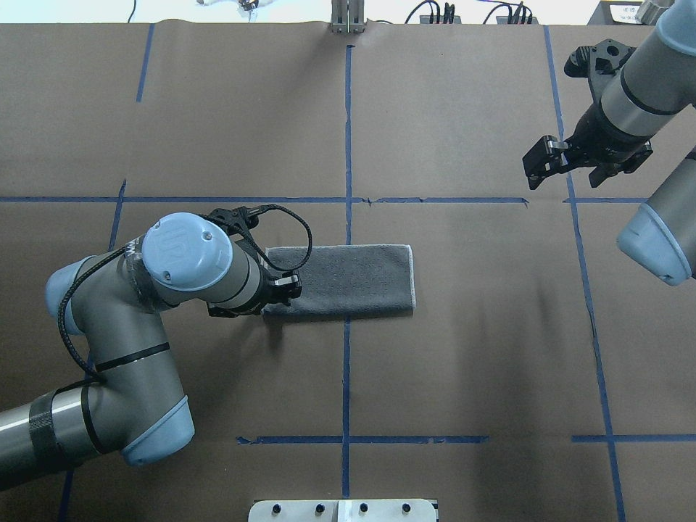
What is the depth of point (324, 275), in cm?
83.7
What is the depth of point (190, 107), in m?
0.966
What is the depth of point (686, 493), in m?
0.735
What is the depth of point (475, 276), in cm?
84.9
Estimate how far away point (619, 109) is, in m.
0.531
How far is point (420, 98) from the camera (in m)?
0.977
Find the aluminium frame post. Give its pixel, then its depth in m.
(347, 16), 0.991 m
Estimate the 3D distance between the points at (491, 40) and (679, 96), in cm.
62.1
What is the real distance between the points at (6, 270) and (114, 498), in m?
0.419
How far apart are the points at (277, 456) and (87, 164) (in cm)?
62.1
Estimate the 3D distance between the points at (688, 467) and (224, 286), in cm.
71.9
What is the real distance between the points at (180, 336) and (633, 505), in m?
0.724
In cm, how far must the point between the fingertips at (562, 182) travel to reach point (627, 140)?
16.1
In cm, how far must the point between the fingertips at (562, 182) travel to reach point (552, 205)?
17.8
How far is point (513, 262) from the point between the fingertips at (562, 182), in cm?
17.9
